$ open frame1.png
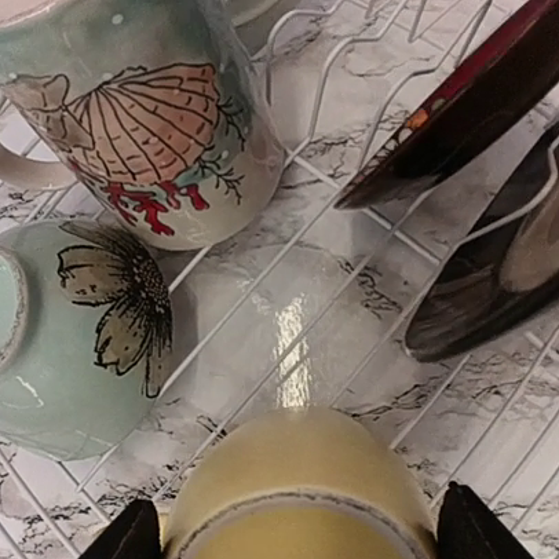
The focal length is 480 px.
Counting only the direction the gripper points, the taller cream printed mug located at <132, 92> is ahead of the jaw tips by 7 centimeters.
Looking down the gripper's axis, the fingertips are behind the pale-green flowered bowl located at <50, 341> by 7 centimeters.
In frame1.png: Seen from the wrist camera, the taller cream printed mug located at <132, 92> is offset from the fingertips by 4 centimeters left.
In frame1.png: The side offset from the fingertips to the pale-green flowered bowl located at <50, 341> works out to 9 centimeters left.
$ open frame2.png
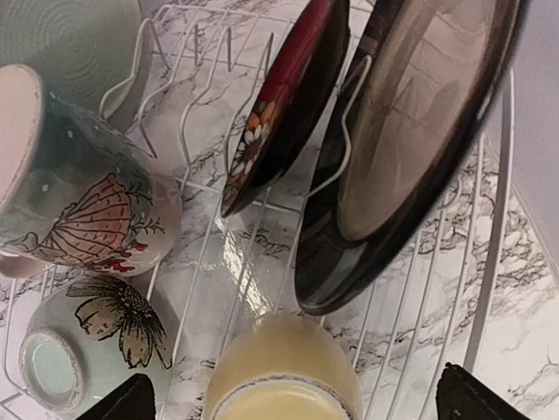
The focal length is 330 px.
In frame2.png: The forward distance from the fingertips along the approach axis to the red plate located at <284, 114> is 6 centimeters.
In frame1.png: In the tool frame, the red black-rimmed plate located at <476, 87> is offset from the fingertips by 5 centimeters right, 9 centimeters up and 5 centimeters forward.
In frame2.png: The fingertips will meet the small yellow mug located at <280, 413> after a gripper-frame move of 0 centimeters left, 2 centimeters down and 0 centimeters forward.
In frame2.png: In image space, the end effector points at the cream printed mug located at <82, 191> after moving up.
